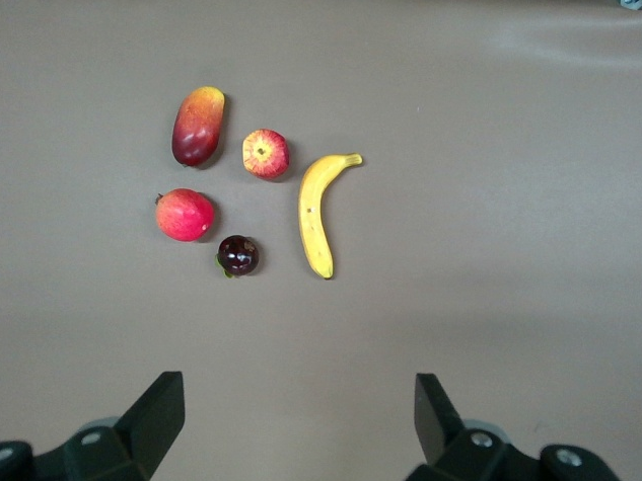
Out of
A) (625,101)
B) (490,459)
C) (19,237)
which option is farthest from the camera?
(19,237)

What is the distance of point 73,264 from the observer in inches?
24.80

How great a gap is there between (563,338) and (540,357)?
46mm

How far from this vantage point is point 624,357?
1.943ft

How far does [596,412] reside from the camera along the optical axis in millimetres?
597

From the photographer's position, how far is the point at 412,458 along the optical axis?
61.2cm

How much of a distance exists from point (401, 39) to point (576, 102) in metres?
0.281

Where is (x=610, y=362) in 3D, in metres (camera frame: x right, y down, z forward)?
(0.444, 0.187, 0.593)

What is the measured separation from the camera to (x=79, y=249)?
629 mm

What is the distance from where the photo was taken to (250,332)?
0.620 meters

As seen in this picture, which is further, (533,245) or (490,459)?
(533,245)

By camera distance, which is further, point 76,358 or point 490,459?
point 76,358

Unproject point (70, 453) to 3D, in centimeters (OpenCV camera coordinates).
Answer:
(-6.3, 5.4, 9.8)

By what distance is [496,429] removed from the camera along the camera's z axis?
23.80 inches

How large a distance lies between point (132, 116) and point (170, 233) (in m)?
0.209

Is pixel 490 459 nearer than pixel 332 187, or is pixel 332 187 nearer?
pixel 490 459

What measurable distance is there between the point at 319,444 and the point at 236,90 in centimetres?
57.3

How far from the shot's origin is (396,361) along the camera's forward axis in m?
0.609

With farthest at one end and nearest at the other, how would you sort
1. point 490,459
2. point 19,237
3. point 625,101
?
1. point 19,237
2. point 625,101
3. point 490,459

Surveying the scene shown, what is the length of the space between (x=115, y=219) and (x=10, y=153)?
0.198m

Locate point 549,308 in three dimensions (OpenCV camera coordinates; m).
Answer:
(0.350, 0.104, 0.596)

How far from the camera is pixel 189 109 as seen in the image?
56.3 cm

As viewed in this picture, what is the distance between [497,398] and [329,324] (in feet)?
0.940
